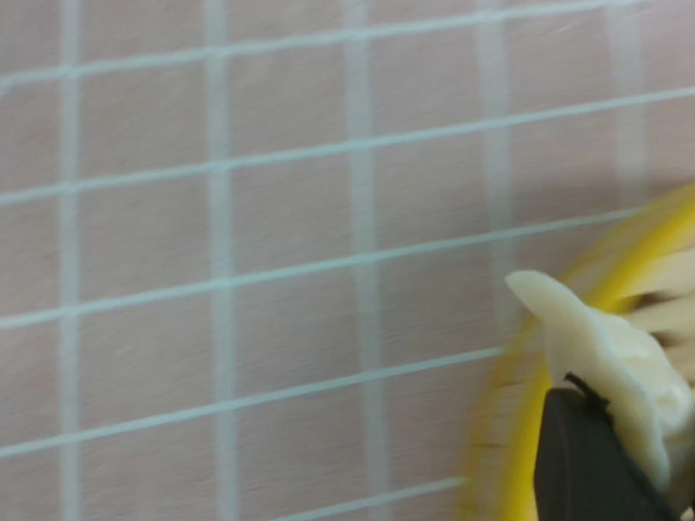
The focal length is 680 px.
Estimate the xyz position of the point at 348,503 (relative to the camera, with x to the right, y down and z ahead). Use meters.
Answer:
(0.000, 0.083, 0.232)

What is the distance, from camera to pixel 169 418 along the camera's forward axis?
234mm

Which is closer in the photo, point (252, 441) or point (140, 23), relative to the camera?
point (252, 441)

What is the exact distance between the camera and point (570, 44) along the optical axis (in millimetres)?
264

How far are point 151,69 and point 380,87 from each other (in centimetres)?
8.5

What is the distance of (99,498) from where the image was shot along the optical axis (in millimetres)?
228

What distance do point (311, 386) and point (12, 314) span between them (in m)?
0.104

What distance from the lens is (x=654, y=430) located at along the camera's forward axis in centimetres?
10.1

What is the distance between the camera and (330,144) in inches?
10.04

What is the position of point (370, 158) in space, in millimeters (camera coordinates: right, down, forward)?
(8, -38, 255)

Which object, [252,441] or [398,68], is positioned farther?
[398,68]

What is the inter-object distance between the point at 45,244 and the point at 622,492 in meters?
0.214

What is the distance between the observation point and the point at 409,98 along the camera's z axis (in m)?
0.259

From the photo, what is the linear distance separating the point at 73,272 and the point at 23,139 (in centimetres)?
5.2

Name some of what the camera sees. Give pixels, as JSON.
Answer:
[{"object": "held dumpling", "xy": [614, 353]}]

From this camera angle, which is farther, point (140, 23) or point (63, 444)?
point (140, 23)

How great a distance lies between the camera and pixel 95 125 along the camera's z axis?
25.3cm

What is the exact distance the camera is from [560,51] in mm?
263
